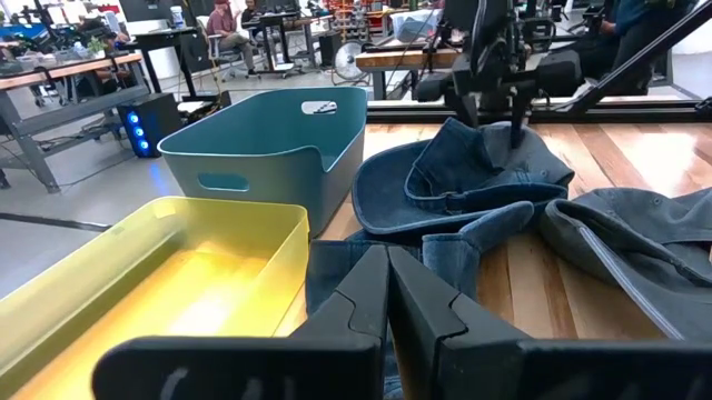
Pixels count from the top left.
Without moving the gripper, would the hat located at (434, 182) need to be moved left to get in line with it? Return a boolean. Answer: True
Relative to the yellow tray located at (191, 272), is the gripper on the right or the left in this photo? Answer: Right
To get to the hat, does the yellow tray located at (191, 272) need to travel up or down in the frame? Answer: Up
